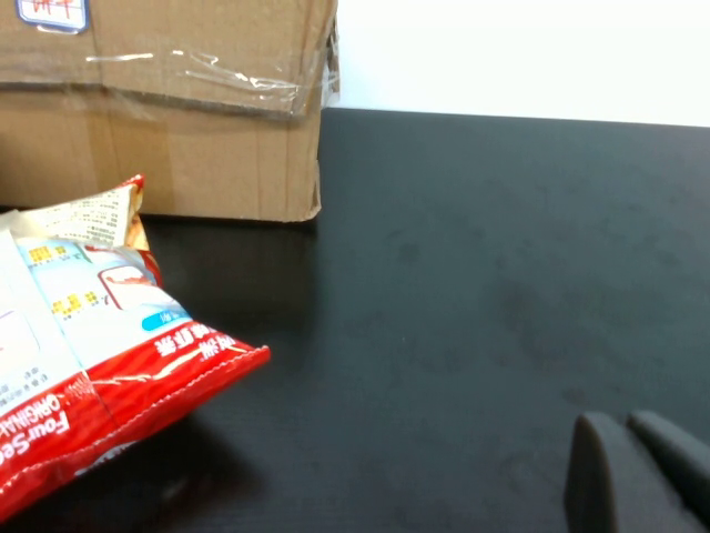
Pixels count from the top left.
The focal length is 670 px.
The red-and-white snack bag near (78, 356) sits 277 mm from the camera.
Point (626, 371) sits 349 mm from the camera.
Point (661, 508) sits 83 mm from the camera.
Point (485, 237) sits 460 mm from the camera.
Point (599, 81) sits 646 mm from the camera.
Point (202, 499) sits 281 mm from the camera.
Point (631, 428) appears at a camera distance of 106 mm.
